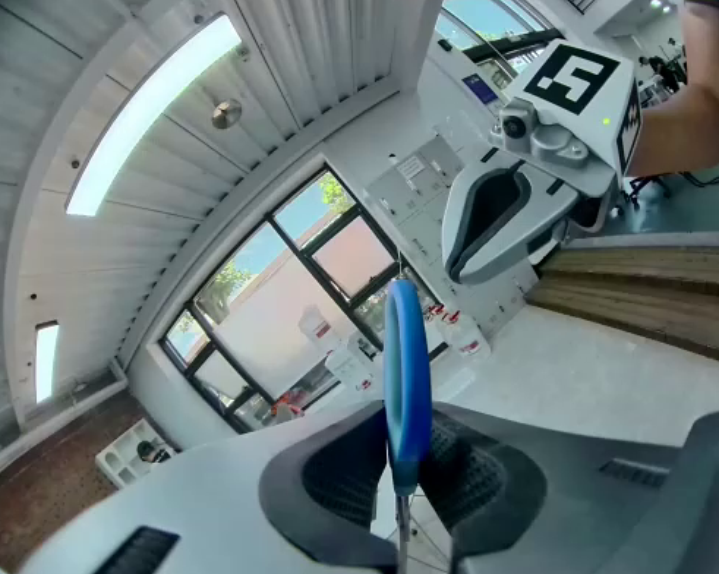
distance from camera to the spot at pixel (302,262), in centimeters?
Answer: around 320.3 cm
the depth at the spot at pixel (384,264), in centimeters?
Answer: around 323.8 cm
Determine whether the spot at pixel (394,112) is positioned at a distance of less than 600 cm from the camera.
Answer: yep
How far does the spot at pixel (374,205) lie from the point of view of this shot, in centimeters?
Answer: around 238.6 cm
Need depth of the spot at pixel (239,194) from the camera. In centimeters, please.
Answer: around 269.4 cm
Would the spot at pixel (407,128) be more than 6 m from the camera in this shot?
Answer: nope
